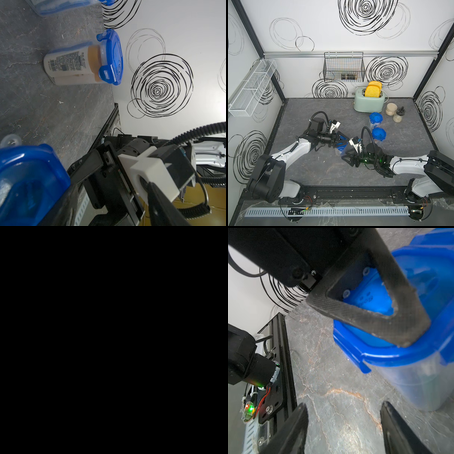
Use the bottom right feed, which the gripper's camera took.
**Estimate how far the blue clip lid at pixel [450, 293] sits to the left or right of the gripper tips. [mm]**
right by 52 millimetres

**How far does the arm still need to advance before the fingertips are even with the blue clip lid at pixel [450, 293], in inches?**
~0.3 inches

